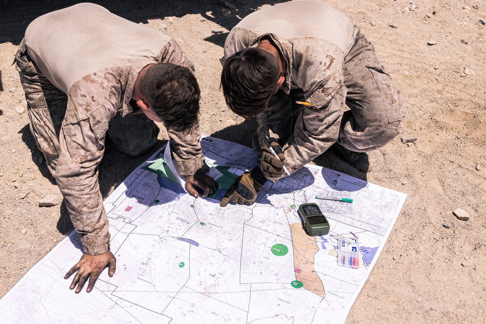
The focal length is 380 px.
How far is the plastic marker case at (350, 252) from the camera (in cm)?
209.0
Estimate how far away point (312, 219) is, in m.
2.205
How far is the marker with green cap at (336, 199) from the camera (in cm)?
240.6
